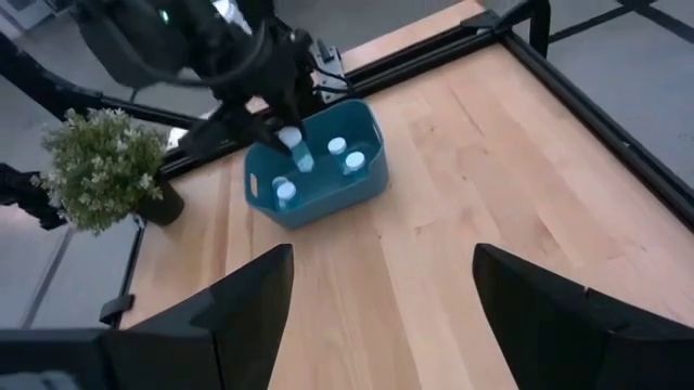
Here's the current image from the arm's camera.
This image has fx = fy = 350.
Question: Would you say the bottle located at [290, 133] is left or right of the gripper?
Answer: Left

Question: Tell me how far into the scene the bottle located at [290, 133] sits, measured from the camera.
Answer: 40.6 cm

